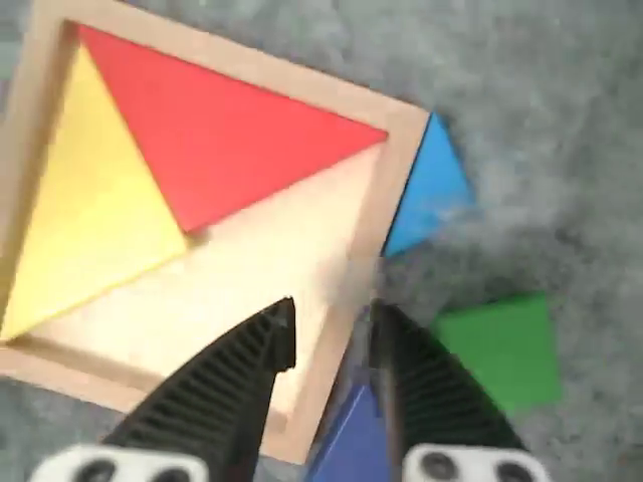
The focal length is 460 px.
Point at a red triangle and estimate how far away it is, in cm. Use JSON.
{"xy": [222, 141], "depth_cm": 14.1}
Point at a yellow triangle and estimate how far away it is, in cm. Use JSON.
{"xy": [103, 226], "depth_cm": 14.5}
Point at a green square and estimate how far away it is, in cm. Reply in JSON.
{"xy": [500, 340], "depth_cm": 15.0}
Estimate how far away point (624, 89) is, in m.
0.145
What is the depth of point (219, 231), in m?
0.152
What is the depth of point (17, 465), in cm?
16.4
